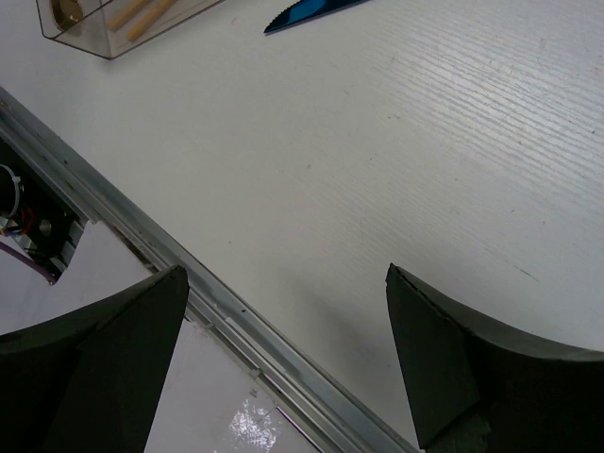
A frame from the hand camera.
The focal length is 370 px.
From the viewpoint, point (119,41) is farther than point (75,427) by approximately 29.5 cm.
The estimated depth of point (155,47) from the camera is 35.6 cm.
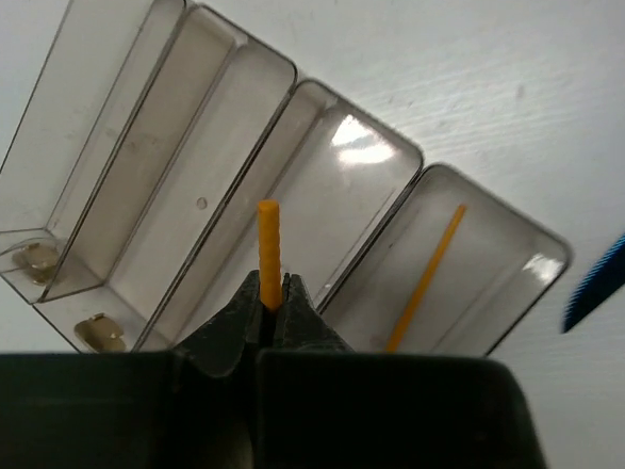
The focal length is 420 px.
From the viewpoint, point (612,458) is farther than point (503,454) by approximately 21.6 cm.
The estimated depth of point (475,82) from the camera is 24.8 cm.
